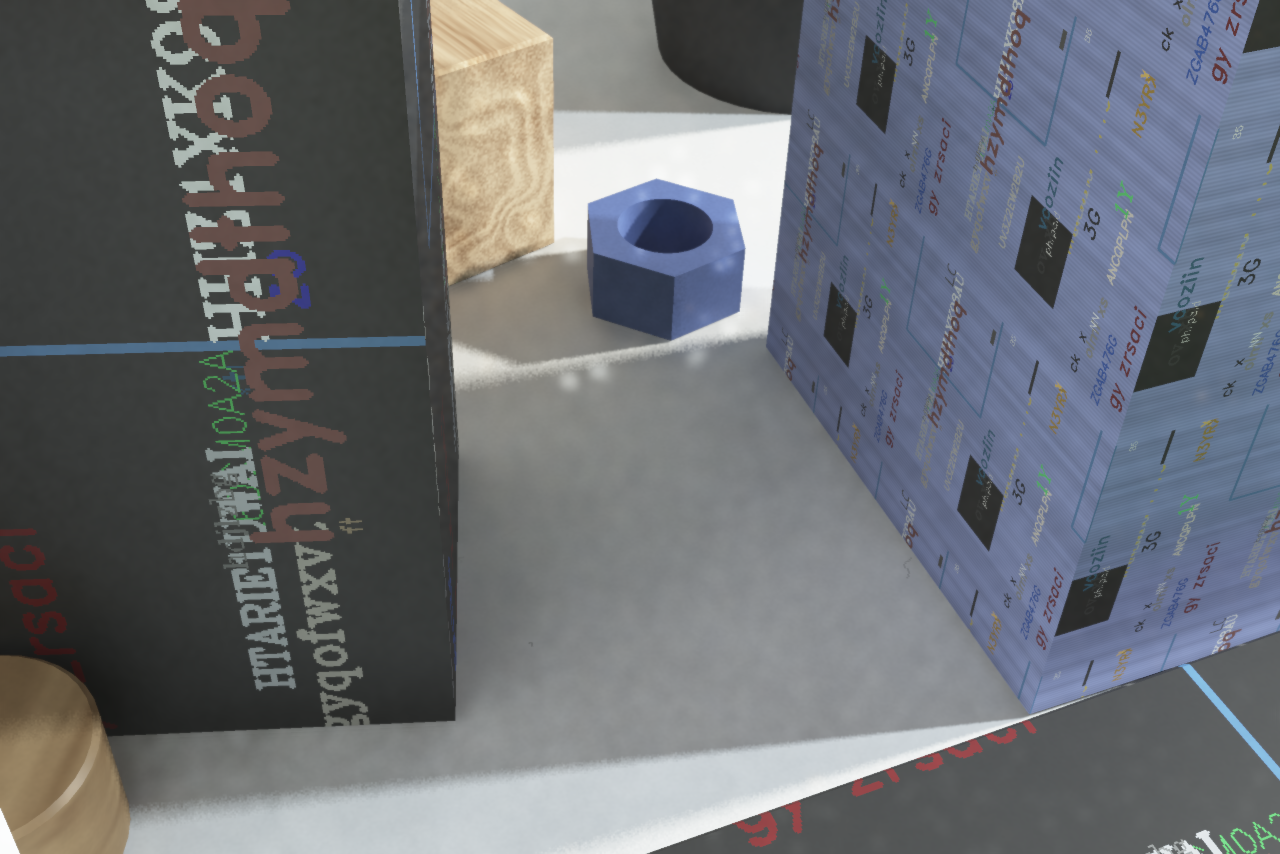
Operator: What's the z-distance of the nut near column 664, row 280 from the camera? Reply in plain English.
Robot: Maybe 12.4 inches.
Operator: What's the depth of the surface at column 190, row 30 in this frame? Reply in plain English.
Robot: About 6.5 inches from the camera.
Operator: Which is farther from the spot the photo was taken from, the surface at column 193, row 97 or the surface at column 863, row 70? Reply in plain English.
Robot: The surface at column 863, row 70 is more distant.
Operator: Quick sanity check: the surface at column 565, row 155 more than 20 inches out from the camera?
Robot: Nope.
